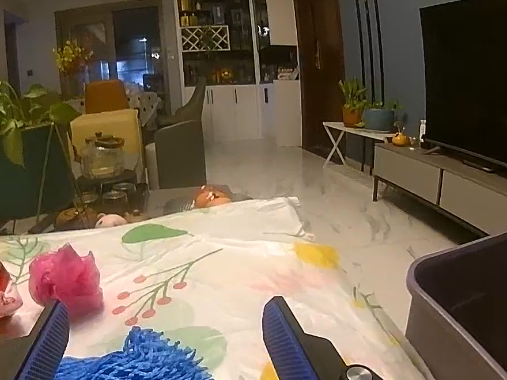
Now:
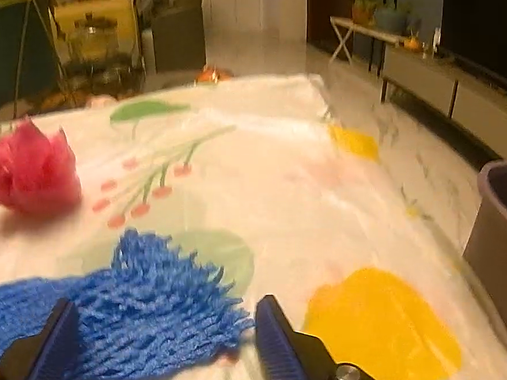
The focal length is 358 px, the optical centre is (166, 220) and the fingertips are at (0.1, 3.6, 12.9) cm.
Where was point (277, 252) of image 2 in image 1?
[244, 339]
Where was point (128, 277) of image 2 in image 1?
[135, 356]
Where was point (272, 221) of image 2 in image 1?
[243, 319]
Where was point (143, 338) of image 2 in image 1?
out of view
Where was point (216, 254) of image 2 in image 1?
[200, 342]
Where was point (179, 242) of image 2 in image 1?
[169, 335]
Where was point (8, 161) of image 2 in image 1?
[50, 273]
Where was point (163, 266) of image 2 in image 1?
[158, 350]
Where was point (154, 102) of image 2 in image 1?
[157, 226]
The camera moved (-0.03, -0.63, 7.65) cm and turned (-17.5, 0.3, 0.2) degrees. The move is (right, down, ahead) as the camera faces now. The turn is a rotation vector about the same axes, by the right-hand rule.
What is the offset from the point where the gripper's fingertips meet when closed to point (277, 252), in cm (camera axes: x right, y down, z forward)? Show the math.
In image 1: (244, 339)
Lens distortion: small
Corrected for the turn = (244, 339) rotated by (17.5, -0.3, -0.2) degrees = (238, 225)
Disparity in x = 238 - 277 = -39 px
Pixels from centre = 238 - 166 = 72 px
Depth = (focal length * move right - pixels from centre * move ahead) / disparity = (358 * (-0.03) - 72 * 7.65) / (-39) = (-10.74 - 550.8) / (-39) = -561.54 / (-39) = 14.4 cm
Right of the camera ≈ 4.7 cm
Down from the camera ≈ 1.4 cm
Offset = (right, down, depth) - fingertips = (4.7, 1.4, 14.4) - (0.1, 3.6, 12.9) = (4.6, -2.2, 1.5) cm
Between the fingers? no
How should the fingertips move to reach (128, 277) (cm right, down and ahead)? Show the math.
In image 1: (135, 356)
Lens distortion: too large to triangulate
Depth by eye ≈ 13.7 cm
Right of the camera = (x - centre x) * depth / focal length = (128 - 166) * 13.7 / 358 = -1.5 cm
Down from the camera = (y - centre y) * depth / focal length = (277 - 220) * 13.7 / 358 = 2.2 cm
Offset = (right, down, depth) - fingertips = (-1.5, 2.2, 13.7) - (0.1, 3.6, 12.9) = (-1.6, -1.4, 0.8) cm
Between the fingers? maybe
